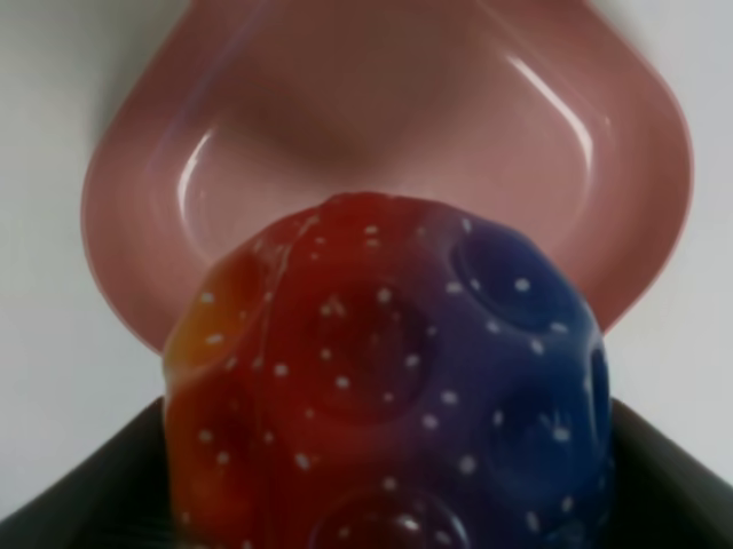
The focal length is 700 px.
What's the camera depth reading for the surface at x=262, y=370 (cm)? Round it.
8 centimeters

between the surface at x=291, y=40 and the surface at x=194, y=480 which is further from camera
the surface at x=291, y=40

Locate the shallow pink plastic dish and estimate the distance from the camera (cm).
x=377, y=126, 17 centimeters

